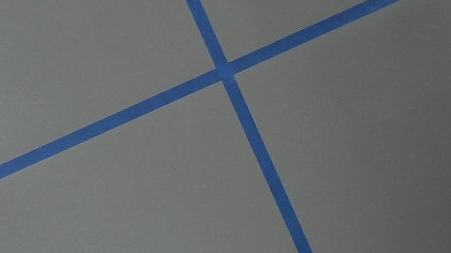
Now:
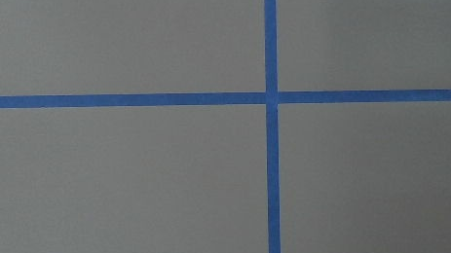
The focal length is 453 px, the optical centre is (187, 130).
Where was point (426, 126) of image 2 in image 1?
[395, 32]
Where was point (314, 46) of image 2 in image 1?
[245, 1]
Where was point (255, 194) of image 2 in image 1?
[249, 175]
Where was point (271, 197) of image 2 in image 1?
[266, 171]
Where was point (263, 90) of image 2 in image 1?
[213, 67]
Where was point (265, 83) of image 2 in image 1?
[212, 59]
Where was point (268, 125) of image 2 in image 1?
[232, 100]
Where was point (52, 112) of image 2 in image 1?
[14, 178]
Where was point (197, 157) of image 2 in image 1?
[175, 162]
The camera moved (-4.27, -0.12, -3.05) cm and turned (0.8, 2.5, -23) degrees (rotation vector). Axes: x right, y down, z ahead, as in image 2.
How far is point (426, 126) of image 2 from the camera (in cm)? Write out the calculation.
Same point in image 1: (395, 32)
Lens distortion: small
Without the rotation = (395, 32) rotated by (-0.8, -2.5, 23) degrees = (392, 123)
Shift in x = 392 − 426 = -34 px
Pixels from centre = 392 − 187 = 205 px
Depth = (focal length × move right − pixels from centre × move ahead) ÷ shift = (453 × (-4.27) − 205 × (-3.05)) ÷ (-34) = (-1934.31 − (-625.25)) ÷ (-34) = -1309.06 ÷ (-34) = 38.5 cm
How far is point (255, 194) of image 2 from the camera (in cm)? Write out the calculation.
Same point in image 1: (249, 175)
Lens distortion: small
Without the rotation = (249, 175) rotated by (-0.8, -2.5, 23) degrees = (206, 198)
Shift in x = 206 − 255 = -49 px
Pixels from centre = 206 − 187 = 19 px
Depth = (focal length × move right − pixels from centre × move ahead) ÷ shift = (453 × (-4.27) − 19 × (-3.05)) ÷ (-49) = (-1934.31 − (-57.95)) ÷ (-49) = -1876.36 ÷ (-49) = 38.3 cm
